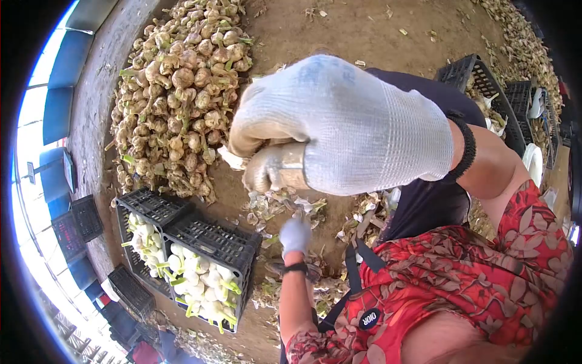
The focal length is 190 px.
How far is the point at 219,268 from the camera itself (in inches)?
18.31

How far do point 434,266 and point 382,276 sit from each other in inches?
4.05

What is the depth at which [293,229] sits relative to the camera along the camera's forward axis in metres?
0.501

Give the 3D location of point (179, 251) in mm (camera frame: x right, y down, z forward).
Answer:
(-388, 240, 486)

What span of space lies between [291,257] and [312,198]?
22.6 centimetres

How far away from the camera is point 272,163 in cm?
9.5

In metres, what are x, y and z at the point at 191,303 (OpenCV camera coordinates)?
(-0.393, 0.458, 0.485)

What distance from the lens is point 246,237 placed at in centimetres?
62.5

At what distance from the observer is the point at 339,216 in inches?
24.62

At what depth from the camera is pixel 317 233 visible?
0.651 m

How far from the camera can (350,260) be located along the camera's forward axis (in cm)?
44.5

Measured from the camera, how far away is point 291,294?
1.128 ft

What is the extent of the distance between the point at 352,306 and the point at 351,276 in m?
0.171

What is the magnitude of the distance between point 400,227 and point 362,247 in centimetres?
11.1

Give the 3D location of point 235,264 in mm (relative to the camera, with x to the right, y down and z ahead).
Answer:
(-183, 249, 476)

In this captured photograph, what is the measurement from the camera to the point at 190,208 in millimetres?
638

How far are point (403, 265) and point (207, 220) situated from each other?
2.125ft
